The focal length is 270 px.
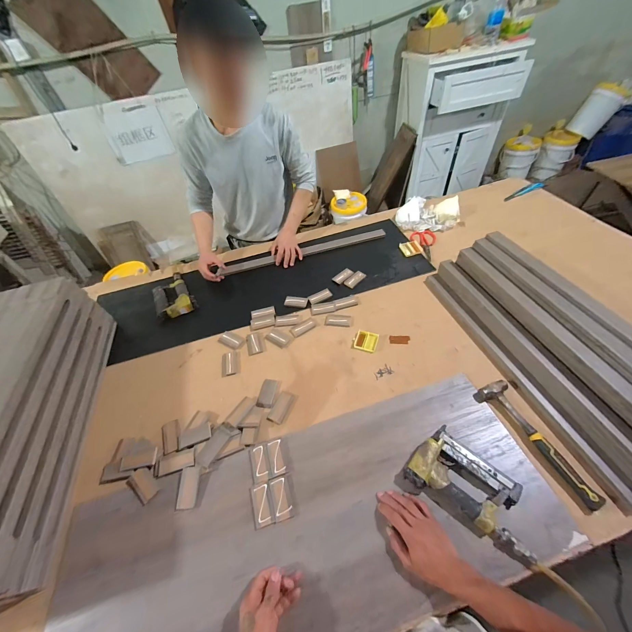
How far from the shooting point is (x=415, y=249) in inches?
44.53

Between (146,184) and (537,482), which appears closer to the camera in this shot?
(537,482)

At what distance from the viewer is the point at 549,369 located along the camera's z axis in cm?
67.5

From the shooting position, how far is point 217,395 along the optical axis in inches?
30.66

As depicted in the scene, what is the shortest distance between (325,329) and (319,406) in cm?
26.1

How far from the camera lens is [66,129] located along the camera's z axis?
6.046 feet

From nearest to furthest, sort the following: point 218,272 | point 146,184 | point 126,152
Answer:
point 218,272 → point 126,152 → point 146,184

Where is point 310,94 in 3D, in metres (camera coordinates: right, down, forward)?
(-0.050, -1.865, 2.299)

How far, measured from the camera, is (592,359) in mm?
620

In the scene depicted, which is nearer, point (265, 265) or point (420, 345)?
point (420, 345)

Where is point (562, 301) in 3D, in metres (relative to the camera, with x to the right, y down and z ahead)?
(0.642, -0.038, 0.711)

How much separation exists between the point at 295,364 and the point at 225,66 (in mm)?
888

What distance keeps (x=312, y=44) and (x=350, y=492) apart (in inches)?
114.05

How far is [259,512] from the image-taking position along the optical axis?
1.922 feet

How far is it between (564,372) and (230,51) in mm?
1240

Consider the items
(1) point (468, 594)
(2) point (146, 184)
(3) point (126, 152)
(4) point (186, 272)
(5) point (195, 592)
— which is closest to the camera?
(1) point (468, 594)

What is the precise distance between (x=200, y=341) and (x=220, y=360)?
0.109 metres

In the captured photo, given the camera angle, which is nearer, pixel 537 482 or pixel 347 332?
pixel 537 482

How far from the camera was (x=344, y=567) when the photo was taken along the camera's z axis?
0.527 metres

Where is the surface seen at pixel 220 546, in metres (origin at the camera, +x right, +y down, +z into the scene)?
(-0.197, 0.476, 0.564)

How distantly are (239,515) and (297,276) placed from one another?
31.07 inches

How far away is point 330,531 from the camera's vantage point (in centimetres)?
56.1

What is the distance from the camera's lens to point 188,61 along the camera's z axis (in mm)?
782
